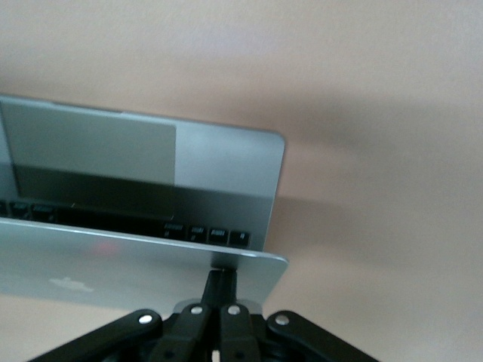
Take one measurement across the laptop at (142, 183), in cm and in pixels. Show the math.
Physical size ≈ 15.8 cm
Endpoints: (127, 307), (151, 115)
Size in pixels = √((151 - 127)² + (307 - 115)²) = 193 px
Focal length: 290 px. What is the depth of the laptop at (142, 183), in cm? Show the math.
Distance = focal length · physical size / size in pixels = 290 · 15.8 / 193 = 23.7 cm
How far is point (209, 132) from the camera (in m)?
0.221
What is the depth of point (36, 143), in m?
0.229
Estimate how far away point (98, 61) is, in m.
0.211
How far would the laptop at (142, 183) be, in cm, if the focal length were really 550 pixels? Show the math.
Distance = focal length · physical size / size in pixels = 550 · 15.8 / 193 = 45.0 cm
